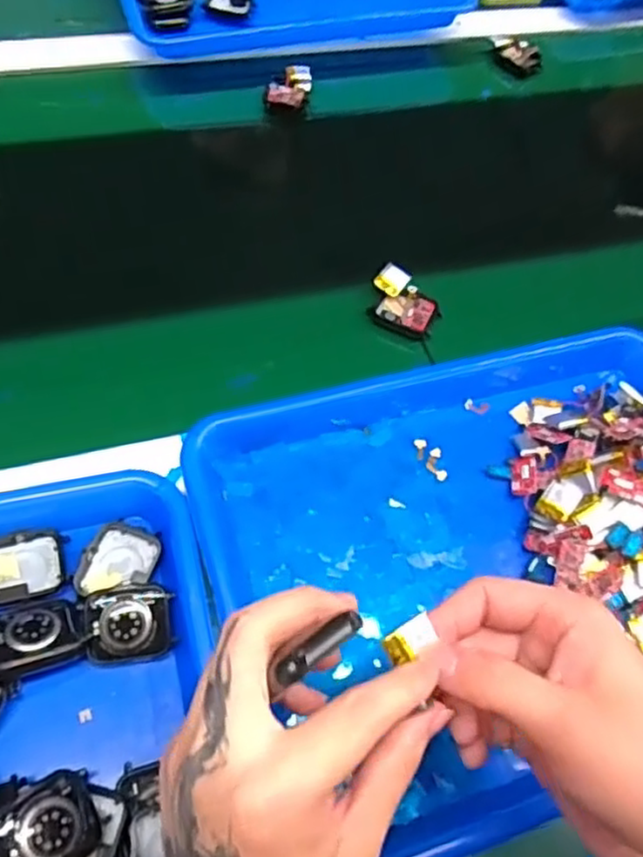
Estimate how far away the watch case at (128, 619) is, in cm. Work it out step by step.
Edges: (83, 625), (172, 625)
True size ≈ 4.5 cm
Size in pixels = 172 − 83 = 89 px
Focal length ≈ 690 px
Depth = focal length × true size ÷ size in pixels = 690 × 4.5 ÷ 89 = 34.9 cm
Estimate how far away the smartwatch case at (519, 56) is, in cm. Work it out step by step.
Edges: (493, 57), (542, 57)
True size ≈ 4.9 cm
Size in pixels = 542 − 493 = 49 px
Depth = focal length × true size ÷ size in pixels = 690 × 4.9 ÷ 49 = 69.0 cm
